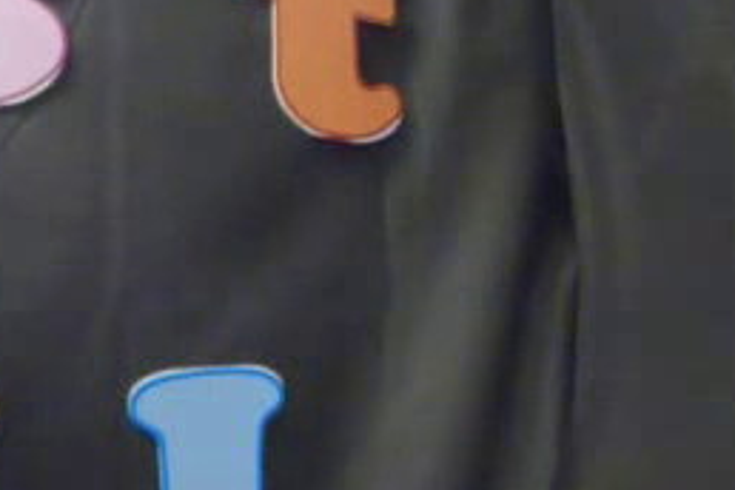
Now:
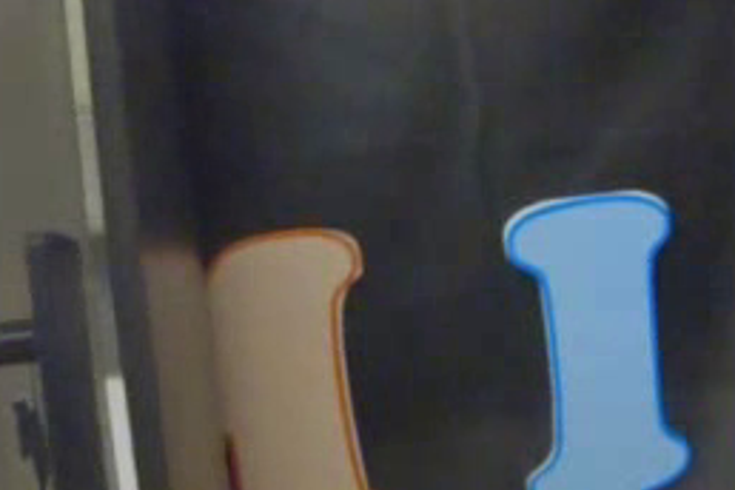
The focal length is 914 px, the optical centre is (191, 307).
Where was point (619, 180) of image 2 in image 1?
[241, 354]
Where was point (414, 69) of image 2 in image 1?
[64, 235]
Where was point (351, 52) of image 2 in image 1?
[15, 215]
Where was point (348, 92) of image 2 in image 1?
[0, 250]
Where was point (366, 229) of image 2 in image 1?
[3, 382]
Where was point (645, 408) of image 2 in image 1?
out of view
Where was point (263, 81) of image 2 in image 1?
out of view
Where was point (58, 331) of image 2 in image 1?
out of view
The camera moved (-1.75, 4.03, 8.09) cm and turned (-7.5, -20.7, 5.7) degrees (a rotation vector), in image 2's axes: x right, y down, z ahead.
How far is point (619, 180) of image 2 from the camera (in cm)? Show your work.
Match in image 1: (241, 354)
Lens distortion: too large to triangulate
Depth ≈ 73.7 cm
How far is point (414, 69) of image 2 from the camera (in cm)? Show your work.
Match in image 1: (64, 235)
Lens distortion: too large to triangulate
Depth ≈ 74.4 cm
